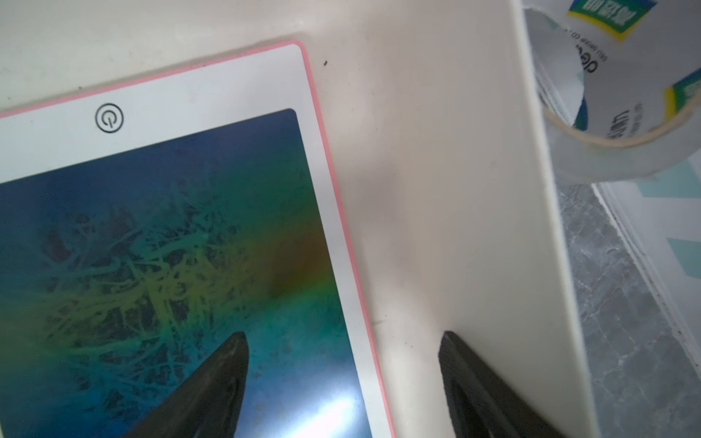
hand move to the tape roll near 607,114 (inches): 4.9 to the right / 2.9 up / 2.4 forward
